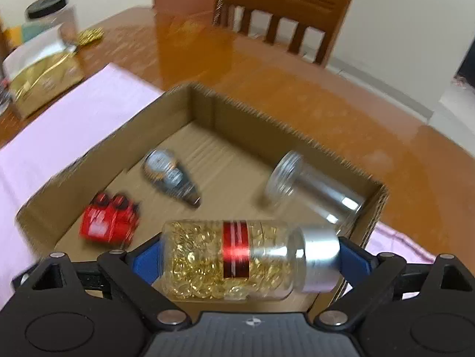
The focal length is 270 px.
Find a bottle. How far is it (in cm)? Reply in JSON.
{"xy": [239, 259], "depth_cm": 11.4}
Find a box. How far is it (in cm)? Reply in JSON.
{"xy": [292, 137], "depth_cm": 27.6}
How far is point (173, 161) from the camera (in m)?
0.291
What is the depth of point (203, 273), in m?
0.111
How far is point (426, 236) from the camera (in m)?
0.299
